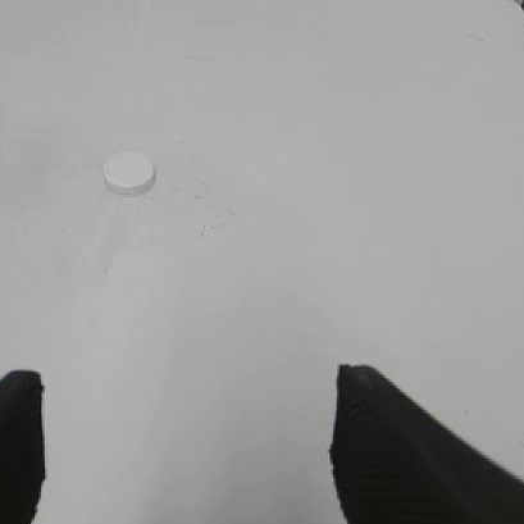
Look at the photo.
How far must I push the gripper forward so the fingertips line up with the round white cap?
approx. 38 cm
